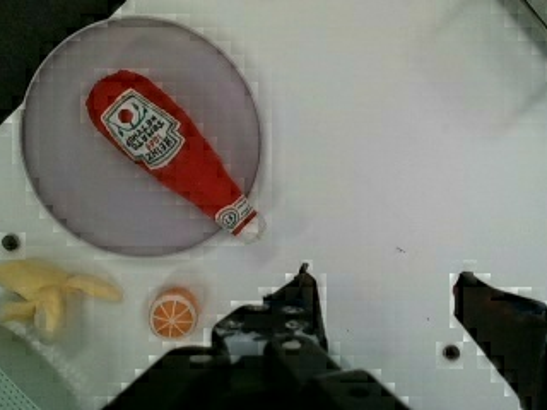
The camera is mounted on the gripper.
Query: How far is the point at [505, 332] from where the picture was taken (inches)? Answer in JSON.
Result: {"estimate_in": 5.9}
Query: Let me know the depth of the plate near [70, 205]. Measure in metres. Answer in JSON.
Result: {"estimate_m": 0.550}
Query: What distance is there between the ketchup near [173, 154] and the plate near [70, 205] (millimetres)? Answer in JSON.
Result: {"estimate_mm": 136}
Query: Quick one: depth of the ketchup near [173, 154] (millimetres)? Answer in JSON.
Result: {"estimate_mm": 495}
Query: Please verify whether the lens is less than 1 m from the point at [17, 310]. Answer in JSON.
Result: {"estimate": true}
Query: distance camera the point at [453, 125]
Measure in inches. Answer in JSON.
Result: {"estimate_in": 21.8}
